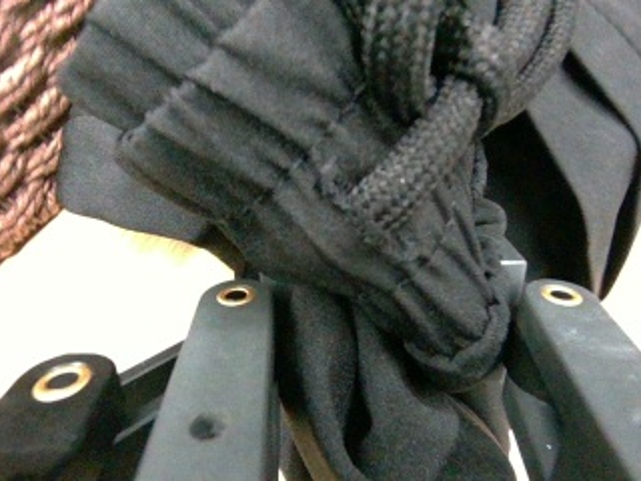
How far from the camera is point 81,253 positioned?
0.478ft

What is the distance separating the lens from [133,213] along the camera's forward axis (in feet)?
0.42

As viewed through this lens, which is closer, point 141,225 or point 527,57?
point 527,57

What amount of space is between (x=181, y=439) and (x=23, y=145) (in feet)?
0.40

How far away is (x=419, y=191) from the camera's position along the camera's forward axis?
0.06 metres

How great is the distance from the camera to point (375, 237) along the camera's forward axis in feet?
0.21

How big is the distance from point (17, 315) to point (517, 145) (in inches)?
6.02

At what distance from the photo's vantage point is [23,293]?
0.14 metres

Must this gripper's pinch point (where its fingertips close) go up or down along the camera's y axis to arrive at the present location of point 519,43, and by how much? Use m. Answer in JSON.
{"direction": "up", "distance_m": 0.032}

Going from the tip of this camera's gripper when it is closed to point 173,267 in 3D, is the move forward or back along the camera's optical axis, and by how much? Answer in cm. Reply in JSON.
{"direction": "forward", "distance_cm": 3.1}

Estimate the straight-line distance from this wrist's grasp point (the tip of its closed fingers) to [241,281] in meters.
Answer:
0.04

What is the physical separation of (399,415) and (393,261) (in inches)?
1.13

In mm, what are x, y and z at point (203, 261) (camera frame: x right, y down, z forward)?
(-37, 7, 142)

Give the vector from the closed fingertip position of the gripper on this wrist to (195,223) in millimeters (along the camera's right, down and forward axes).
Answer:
(-54, -7, 24)

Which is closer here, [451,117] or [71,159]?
[451,117]

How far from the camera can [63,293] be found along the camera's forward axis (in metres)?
0.14

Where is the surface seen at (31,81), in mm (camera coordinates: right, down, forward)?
(-82, -45, 127)

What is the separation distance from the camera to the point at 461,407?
78 millimetres

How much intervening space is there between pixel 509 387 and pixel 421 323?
0.03 meters

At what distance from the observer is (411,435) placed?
75mm

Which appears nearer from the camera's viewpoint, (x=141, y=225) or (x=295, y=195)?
(x=295, y=195)

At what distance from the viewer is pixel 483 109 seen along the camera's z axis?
66mm

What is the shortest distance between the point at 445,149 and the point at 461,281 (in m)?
0.02

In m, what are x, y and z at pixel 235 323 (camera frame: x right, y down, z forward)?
(-0.013, 0.013, 0.070)
